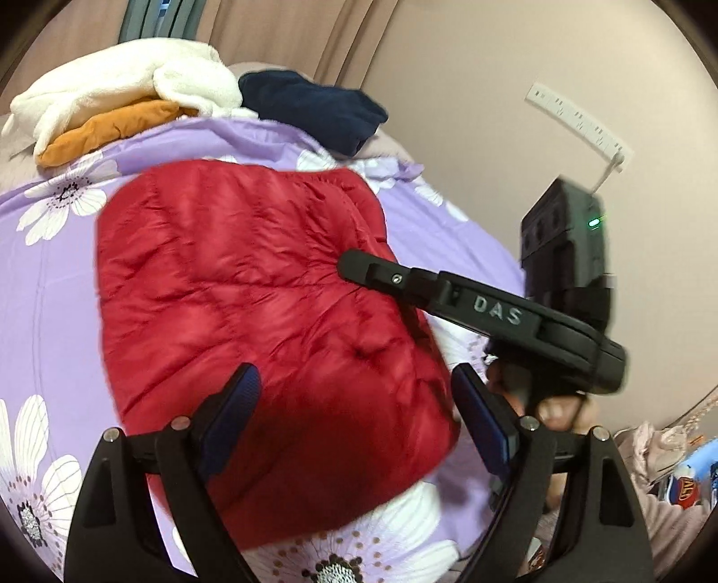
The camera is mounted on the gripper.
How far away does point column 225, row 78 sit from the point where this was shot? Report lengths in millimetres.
That's 401 millimetres.
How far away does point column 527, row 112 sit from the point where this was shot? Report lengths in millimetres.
That's 668 millimetres.
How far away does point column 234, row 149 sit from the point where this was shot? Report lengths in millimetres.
That's 427 millimetres.
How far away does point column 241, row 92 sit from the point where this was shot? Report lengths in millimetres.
That's 442 millimetres.
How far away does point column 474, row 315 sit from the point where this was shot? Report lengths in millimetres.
That's 100 millimetres.
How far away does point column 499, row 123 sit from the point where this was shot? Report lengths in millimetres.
That's 767 millimetres.
